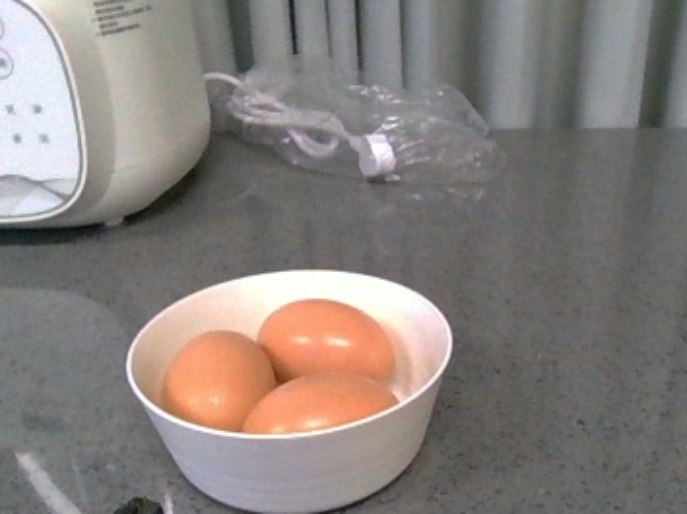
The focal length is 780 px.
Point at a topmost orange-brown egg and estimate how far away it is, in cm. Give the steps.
Location: (311, 336)
Endpoints: (259, 340), (389, 340)
Span in the image = 389 - 259 = 130 px
Actual span ~ 5.2 cm
Distance = focal length * actual span / span in the image = 780 * 5.2 / 130 = 31.2 cm
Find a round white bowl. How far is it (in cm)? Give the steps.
Location: (319, 472)
Endpoints: (134, 392), (435, 392)
Span in the image = 435 - 134 = 301 px
Actual span ~ 10.3 cm
Distance = focal length * actual span / span in the image = 780 * 10.3 / 301 = 26.7 cm
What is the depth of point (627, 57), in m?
0.687
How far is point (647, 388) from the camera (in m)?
0.336
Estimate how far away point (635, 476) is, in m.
0.287
